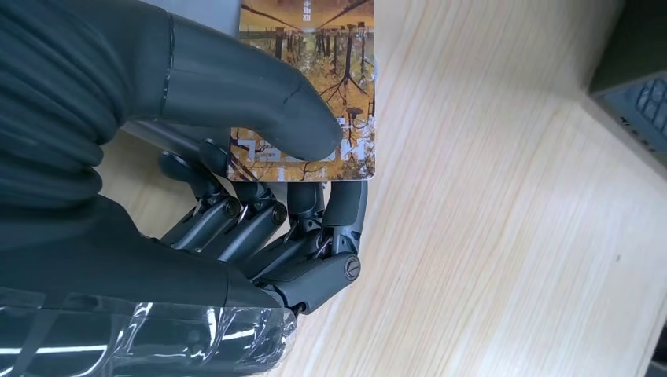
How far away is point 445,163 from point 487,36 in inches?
4.13

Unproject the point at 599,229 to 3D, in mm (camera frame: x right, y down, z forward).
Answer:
(272, 38, 341)

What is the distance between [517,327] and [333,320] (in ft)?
0.619

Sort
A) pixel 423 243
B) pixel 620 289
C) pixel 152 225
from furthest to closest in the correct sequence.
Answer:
pixel 620 289
pixel 423 243
pixel 152 225

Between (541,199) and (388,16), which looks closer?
(388,16)

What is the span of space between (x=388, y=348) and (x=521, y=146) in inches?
7.92

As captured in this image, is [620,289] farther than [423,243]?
Yes

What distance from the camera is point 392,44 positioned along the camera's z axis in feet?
0.765

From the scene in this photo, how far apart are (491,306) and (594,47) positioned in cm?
25.4

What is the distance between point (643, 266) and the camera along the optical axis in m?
0.378

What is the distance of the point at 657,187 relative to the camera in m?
0.370

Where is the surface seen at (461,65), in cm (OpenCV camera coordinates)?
(9.8, -9.7, 25.6)

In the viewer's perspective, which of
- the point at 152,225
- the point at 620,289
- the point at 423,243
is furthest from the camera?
the point at 620,289

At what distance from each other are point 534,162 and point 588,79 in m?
0.098

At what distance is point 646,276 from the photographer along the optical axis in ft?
1.254

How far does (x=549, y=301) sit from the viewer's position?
0.325 metres

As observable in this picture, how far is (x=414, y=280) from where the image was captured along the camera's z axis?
26.4 cm

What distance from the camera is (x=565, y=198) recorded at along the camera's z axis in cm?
31.6

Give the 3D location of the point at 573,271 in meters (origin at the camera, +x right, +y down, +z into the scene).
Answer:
(0.240, 0.078, 0.334)

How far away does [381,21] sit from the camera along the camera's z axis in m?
0.228

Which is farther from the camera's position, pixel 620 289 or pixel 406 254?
pixel 620 289

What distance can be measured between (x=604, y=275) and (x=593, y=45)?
0.232 meters

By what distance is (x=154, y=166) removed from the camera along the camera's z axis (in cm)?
19.4
